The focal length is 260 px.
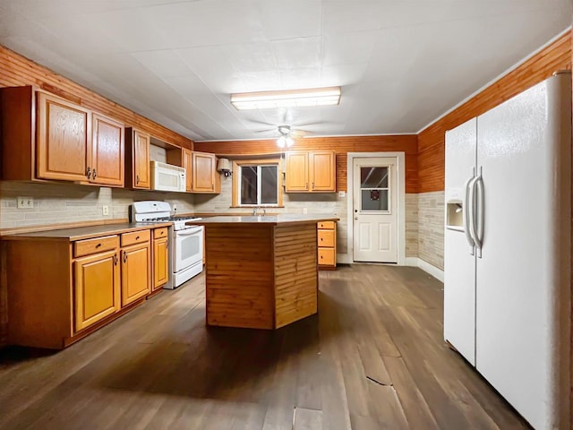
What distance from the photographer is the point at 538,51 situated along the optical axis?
2.18 metres

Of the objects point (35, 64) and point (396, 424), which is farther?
point (35, 64)

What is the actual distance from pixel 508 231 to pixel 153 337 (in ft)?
8.93

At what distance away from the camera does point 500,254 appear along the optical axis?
4.99 feet

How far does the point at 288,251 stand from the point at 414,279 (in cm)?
250

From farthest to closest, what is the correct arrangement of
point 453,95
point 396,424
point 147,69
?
point 453,95
point 147,69
point 396,424

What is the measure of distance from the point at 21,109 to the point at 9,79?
36cm

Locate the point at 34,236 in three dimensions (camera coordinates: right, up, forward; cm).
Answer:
(-201, -17, 207)

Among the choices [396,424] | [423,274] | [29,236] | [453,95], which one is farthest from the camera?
[423,274]

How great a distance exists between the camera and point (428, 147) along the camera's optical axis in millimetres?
4348

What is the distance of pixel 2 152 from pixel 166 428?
2.40 meters

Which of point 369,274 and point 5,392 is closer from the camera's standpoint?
point 5,392

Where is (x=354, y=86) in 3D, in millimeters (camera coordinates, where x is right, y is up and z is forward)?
(740, 1389, 2812)

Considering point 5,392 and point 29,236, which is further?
point 29,236

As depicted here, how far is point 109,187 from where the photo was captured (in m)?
3.15

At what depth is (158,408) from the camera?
1.48 metres

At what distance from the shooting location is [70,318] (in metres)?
2.08

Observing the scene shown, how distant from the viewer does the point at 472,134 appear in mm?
1767

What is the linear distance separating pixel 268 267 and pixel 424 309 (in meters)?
1.84

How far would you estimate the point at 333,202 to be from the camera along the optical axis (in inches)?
198

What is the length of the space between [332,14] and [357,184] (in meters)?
3.48

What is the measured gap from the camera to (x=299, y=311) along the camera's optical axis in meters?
2.62

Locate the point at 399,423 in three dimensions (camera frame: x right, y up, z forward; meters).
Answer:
(0.60, -1.11, 1.39)
